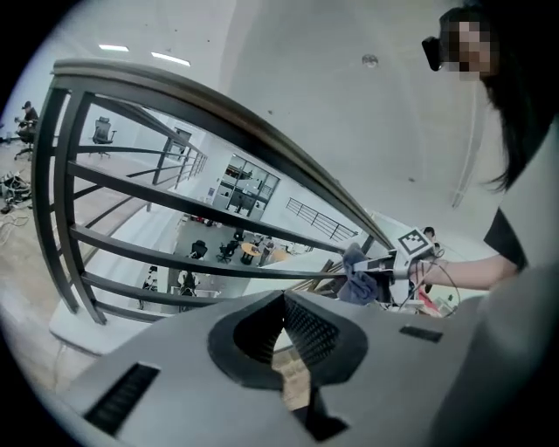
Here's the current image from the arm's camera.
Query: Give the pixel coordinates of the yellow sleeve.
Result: not found
Query: Can you tell how far the spot at (193, 283) is from the camera?
Result: 289 centimeters
Query: How distant is the spot at (194, 280) from the spot at (294, 287)?
Result: 276 centimeters
